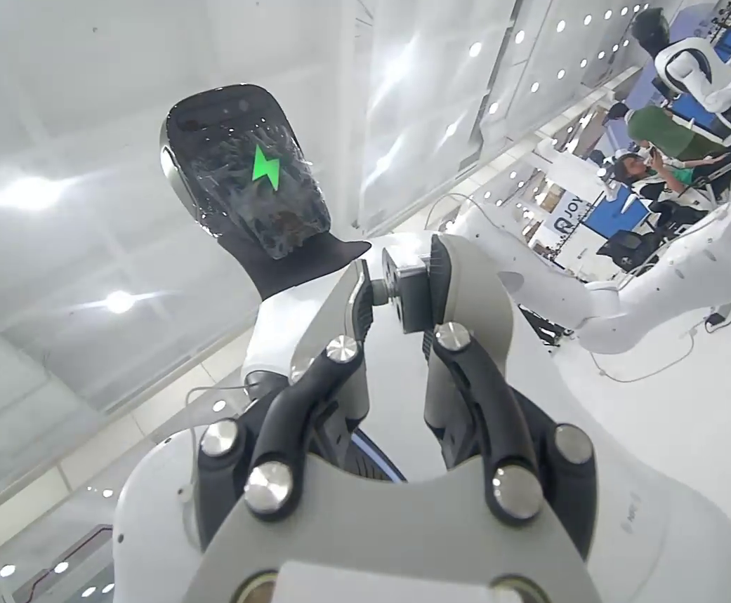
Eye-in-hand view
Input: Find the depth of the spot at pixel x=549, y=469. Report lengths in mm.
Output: around 67 mm
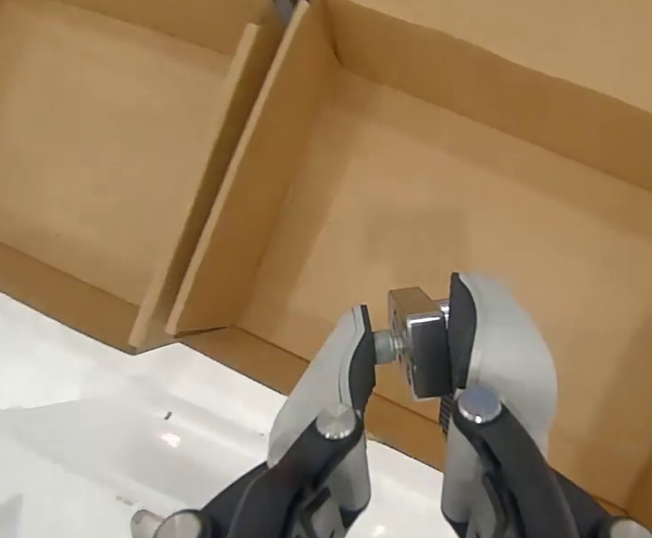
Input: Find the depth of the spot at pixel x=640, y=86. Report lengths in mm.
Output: around 205 mm
